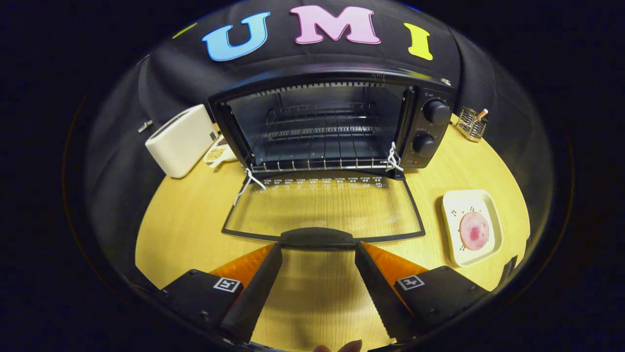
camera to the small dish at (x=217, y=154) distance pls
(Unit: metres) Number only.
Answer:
0.350
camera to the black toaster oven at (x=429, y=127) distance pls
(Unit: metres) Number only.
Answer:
0.182
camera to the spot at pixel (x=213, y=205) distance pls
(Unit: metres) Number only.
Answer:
0.274
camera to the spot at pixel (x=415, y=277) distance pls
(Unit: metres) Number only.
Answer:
0.064
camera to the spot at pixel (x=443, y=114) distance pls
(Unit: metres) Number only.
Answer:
0.147
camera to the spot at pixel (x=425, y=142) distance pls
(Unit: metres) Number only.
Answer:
0.196
